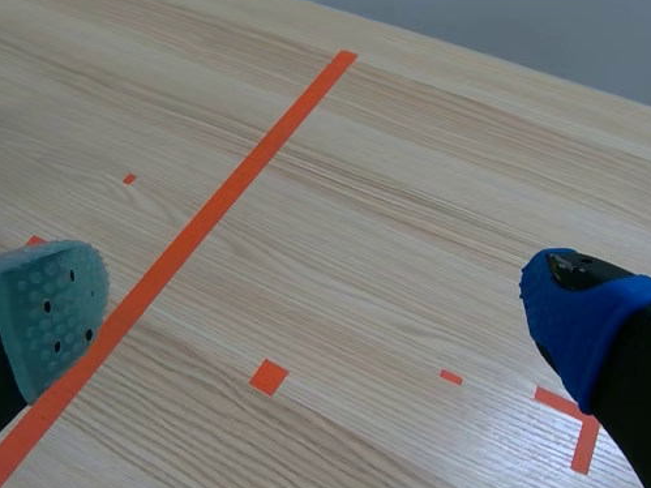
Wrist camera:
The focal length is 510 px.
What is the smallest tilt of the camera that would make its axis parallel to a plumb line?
approximately 33°
